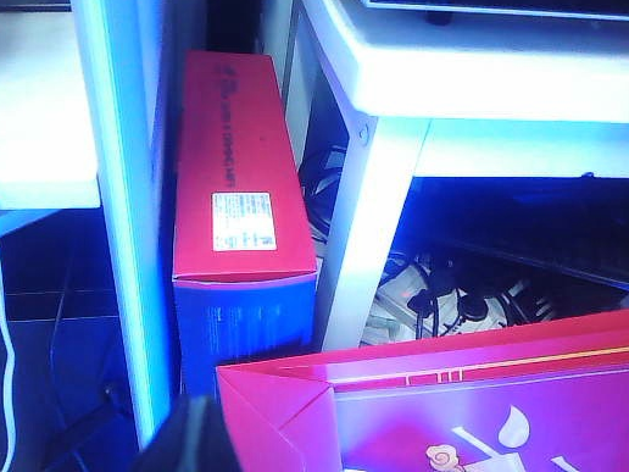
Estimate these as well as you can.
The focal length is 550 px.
Question: Project the fingertip-to-red box at (x=240, y=167) vector onto the approach axis: how long is it? Measure in mm. Number only.
Answer: 401

